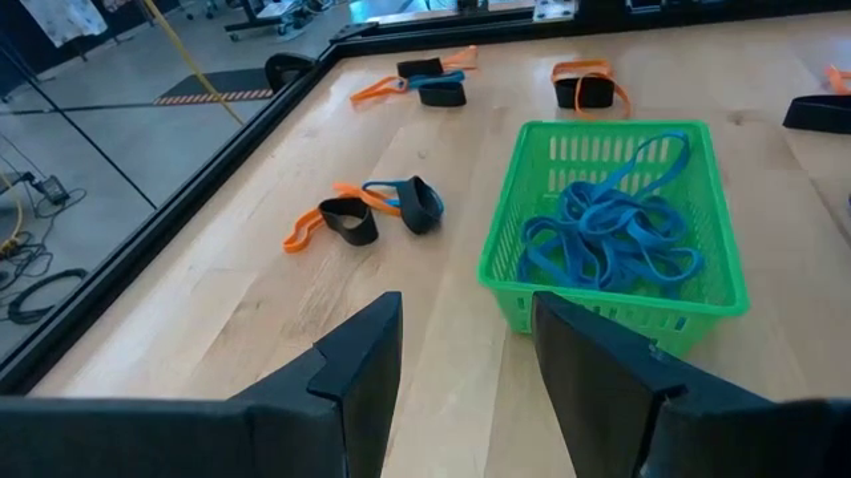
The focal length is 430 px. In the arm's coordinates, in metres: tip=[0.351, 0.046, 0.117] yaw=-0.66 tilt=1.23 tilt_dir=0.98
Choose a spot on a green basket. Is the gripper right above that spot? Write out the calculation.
Green basket: pixel (622, 300)
Spot straight below the gripper: below the image
Offset right in the image ≈ 0.062 m
Offset up in the image ≈ 0.053 m
Image right, in the arm's axes = (cos(yaw), sin(yaw)) = (cos(-0.66), sin(-0.66)) = (0.790, -0.613)
Image up, in the arm's axes = (-sin(yaw), cos(yaw)) = (0.613, 0.790)
Move = offset right · image right + offset up · image up = 0.062 · (0.790, -0.613) + 0.053 · (0.613, 0.790) = (0.081, 0.004) m
Target = tip + move = (0.351, 0.046) + (0.081, 0.004) = (0.432, 0.050) m
Distance to move = √(0.081² + 0.004²) = 0.081 m
Lined up (within 0.02 m)? 0.081 ≥ 0.02, so no
